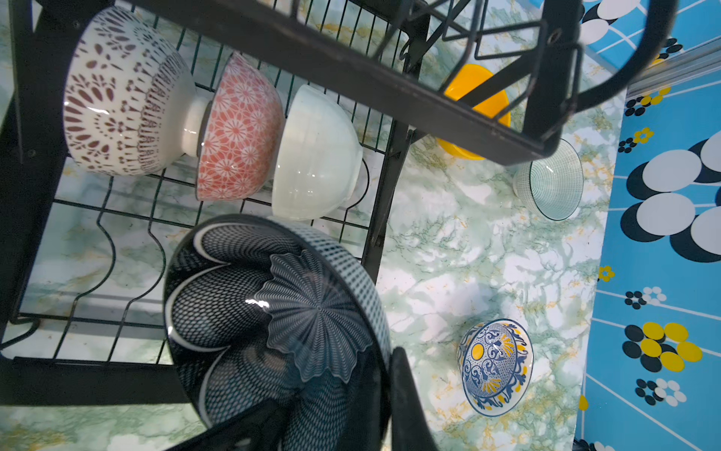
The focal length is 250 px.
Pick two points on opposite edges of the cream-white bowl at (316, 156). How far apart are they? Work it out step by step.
Actual size ≈ 7.3 cm
Edge pixels: (279, 147), (361, 166)
Size in pixels = √((361 - 279)² + (166 - 147)²) = 84 px
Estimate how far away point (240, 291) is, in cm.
14.3
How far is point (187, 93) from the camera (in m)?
0.192
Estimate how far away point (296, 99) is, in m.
0.194
